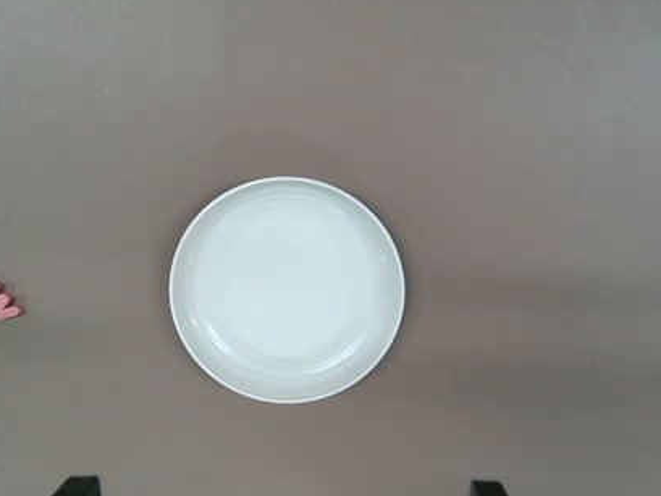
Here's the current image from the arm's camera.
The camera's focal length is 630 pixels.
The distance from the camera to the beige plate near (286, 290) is 55 cm.
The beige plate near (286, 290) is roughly 20 cm across.
